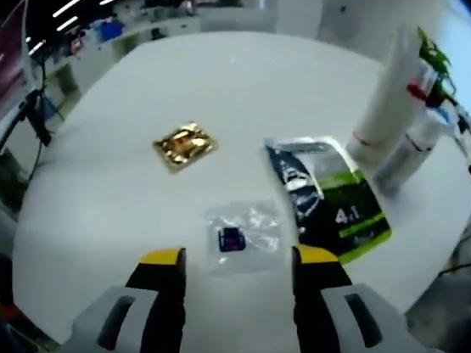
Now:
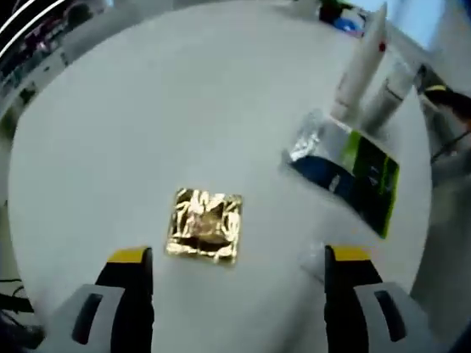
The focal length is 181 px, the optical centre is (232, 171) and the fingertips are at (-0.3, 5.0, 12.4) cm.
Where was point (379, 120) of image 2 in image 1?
[390, 172]
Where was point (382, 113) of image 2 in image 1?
[395, 164]
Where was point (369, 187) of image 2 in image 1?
[332, 218]
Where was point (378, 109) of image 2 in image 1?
[394, 159]
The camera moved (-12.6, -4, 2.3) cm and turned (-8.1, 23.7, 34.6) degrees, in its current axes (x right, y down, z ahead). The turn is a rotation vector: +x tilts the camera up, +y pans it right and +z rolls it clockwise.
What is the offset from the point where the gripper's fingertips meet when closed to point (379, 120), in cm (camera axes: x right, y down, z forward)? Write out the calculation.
In image 1: (390, 172)
Lens distortion: too large to triangulate
Depth ≈ 17.9 cm
Right of the camera ≈ 20.2 cm
Down from the camera ≈ -6.9 cm
Offset = (right, down, depth) − fingertips = (20.2, -6.9, 17.9) − (-0.3, 5.0, 12.4) = (20.5, -11.9, 5.5) cm
Would closing now pinch that exact spot? no
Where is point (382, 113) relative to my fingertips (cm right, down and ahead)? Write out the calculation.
In image 1: (395, 164)
Lens distortion: too large to triangulate
Depth ≈ 16.8 cm
Right of the camera ≈ 19.8 cm
Down from the camera ≈ -7.7 cm
Offset = (right, down, depth) − fingertips = (19.8, -7.7, 16.8) − (-0.3, 5.0, 12.4) = (20.1, -12.7, 4.4) cm
Would closing now pinch that exact spot? no
